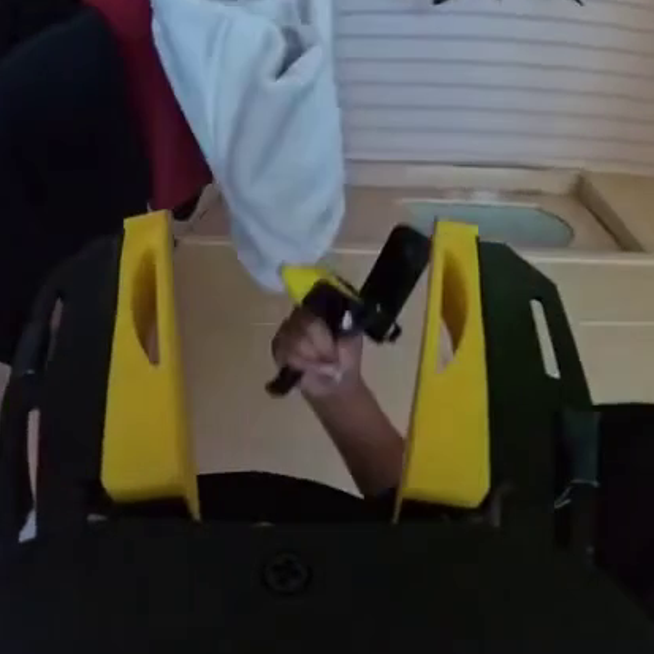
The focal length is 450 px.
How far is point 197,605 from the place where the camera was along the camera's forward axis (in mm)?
50

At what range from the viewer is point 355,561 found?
56mm

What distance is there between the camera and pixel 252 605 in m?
0.05

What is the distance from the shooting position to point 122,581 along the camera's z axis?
51 mm

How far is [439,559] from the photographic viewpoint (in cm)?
5.6

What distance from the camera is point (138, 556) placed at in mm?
54

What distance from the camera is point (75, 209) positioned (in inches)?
16.09

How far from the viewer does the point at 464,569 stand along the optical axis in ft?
0.18

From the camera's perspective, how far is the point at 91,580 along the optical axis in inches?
1.99
